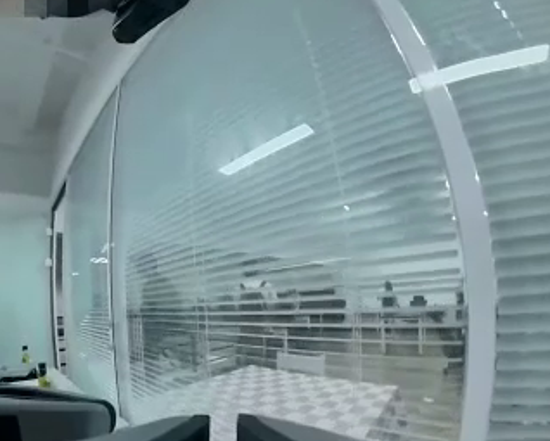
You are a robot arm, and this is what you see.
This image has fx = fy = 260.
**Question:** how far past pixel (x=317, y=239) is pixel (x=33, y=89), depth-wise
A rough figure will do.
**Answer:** 53 in

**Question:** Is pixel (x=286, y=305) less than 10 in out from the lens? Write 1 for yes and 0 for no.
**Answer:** 0

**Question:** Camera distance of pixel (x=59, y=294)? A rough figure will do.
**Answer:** 74 in

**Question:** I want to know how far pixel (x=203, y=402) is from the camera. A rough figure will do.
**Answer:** 20 in

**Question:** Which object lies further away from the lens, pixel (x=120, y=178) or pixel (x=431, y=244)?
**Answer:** Pixel (x=120, y=178)

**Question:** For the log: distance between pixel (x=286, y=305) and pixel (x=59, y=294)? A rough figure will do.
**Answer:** 100 in

